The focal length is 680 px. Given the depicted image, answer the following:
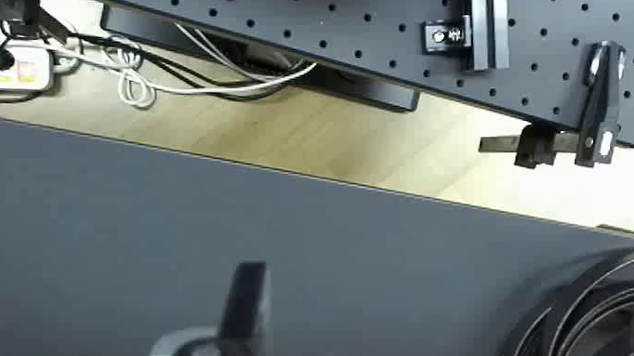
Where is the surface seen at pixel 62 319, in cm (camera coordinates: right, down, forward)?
(-20.6, 11.5, 55.0)

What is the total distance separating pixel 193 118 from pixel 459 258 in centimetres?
82.1

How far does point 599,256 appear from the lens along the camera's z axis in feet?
2.002

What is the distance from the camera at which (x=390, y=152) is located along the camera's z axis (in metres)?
1.360

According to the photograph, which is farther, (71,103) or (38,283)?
(71,103)

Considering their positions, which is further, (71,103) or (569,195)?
(569,195)

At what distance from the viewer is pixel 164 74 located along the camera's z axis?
1.303 meters

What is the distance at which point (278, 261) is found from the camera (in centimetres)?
57.0

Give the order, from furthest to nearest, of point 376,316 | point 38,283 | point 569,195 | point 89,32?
point 569,195 → point 89,32 → point 376,316 → point 38,283

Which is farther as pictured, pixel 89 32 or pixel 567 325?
pixel 89 32

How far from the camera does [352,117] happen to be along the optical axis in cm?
134.5

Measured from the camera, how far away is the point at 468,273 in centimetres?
59.4

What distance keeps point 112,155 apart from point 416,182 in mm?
903

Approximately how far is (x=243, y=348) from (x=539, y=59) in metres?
0.514

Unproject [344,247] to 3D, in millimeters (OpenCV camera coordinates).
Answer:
(23, 60, 577)

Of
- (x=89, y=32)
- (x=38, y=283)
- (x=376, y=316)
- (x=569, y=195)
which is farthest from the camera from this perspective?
(x=569, y=195)

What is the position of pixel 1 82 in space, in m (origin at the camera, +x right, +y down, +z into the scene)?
(-0.556, -0.168, 1.223)

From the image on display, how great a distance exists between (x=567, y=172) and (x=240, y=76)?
691mm

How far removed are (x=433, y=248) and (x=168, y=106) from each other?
83.0cm

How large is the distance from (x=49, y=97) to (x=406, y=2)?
0.909 meters

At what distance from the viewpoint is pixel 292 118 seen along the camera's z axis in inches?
52.43

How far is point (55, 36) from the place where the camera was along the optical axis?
1.168 meters

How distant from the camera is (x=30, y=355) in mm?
549
